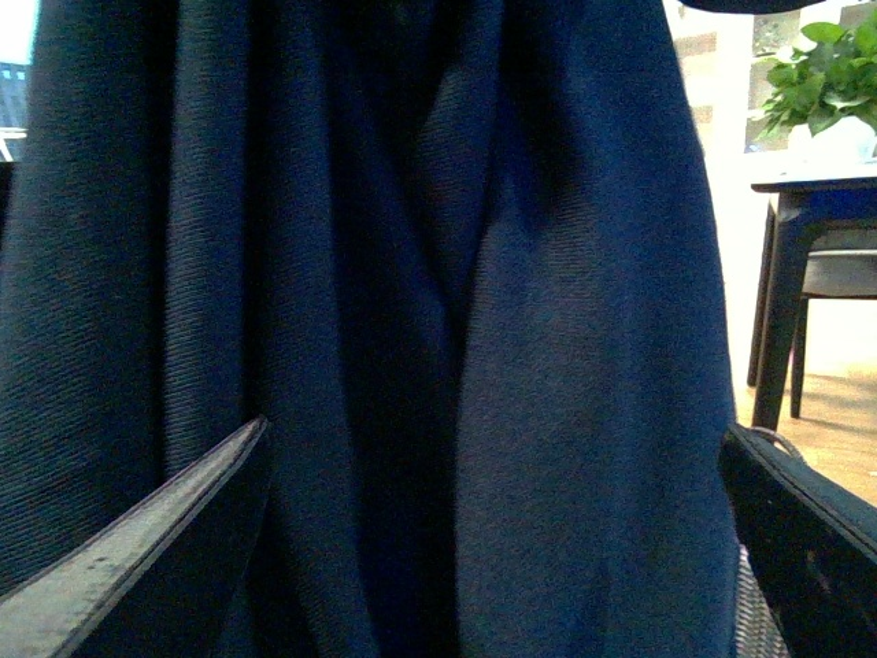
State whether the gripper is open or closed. The gripper is open.
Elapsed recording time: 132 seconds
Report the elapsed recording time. 132 seconds
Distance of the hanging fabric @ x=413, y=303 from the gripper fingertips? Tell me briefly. Approximately 40 mm.
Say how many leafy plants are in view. There is one leafy plant in view.
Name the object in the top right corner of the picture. A leafy green plant
